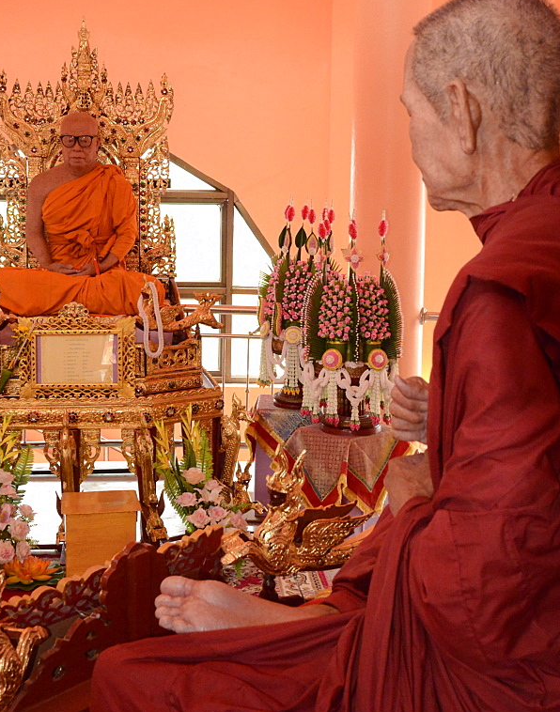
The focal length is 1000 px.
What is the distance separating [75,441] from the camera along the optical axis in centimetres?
425

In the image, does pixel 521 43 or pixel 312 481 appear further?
pixel 312 481

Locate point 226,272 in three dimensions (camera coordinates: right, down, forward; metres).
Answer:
(-0.44, -0.69, 8.34)

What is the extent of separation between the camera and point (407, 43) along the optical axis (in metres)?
5.50

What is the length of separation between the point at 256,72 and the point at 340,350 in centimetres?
473

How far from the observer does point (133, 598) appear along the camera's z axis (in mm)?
2052

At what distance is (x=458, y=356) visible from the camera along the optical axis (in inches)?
50.5

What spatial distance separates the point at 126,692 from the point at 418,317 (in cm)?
455

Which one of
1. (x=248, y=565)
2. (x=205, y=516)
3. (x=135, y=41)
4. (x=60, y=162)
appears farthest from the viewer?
(x=135, y=41)

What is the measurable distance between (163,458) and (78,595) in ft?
4.62

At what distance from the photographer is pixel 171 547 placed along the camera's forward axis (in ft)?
6.90

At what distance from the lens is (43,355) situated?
14.1 ft

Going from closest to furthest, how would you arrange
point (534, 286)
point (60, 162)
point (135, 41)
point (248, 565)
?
point (534, 286), point (248, 565), point (60, 162), point (135, 41)

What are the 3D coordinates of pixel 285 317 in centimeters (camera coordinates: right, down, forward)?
(2, -16, 414)

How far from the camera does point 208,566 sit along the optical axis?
88.7 inches

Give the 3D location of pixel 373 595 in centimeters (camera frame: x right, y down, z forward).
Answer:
(13, 34, 141)

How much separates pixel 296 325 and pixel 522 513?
2876 mm

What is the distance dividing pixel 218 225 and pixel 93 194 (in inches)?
134

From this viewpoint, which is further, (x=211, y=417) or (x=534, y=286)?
(x=211, y=417)

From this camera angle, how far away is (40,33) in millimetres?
7813

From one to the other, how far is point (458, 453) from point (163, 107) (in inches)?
169

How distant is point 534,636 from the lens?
4.11 ft

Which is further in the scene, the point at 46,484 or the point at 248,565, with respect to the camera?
the point at 46,484
